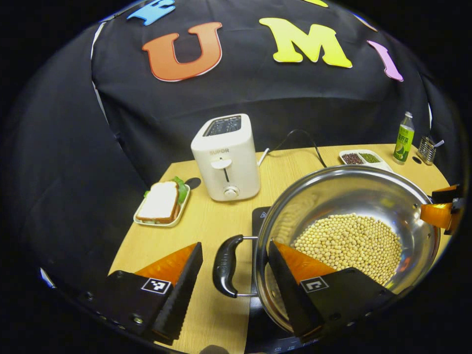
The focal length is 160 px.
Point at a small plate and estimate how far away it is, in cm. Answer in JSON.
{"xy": [137, 221], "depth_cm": 29.8}
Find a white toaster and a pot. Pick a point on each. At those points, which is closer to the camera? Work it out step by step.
White toaster: pixel (222, 144), depth ≈ 26.8 cm
Pot: pixel (343, 189), depth ≈ 19.9 cm
Depths: 19.9 < 26.8
Closer to the camera: pot
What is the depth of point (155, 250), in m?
0.262
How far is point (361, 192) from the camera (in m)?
0.194
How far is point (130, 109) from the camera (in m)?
0.468
